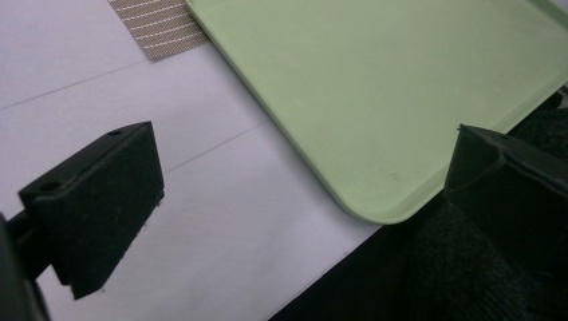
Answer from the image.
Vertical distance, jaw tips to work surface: 0.085 m.
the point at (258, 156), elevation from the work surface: 0.000 m.
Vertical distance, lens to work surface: 0.177 m.
